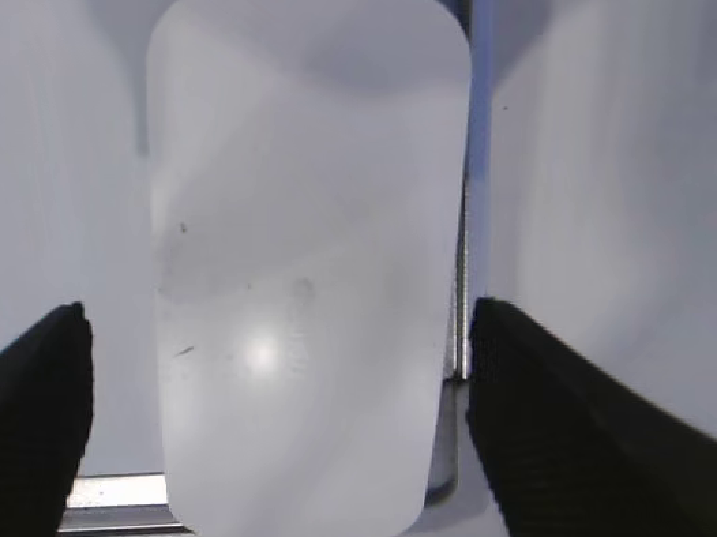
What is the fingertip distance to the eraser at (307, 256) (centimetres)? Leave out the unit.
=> 2.8
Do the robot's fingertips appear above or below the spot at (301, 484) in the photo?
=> above
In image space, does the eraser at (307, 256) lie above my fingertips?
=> yes
